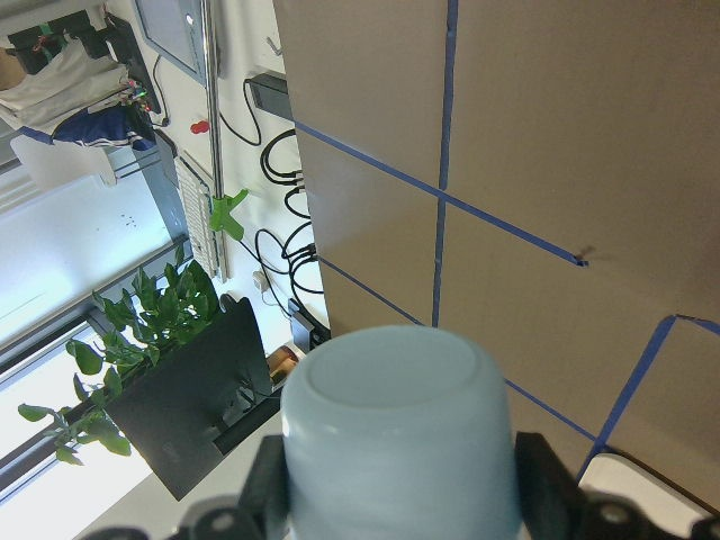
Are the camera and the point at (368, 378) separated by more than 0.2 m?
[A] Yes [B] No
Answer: [B] No
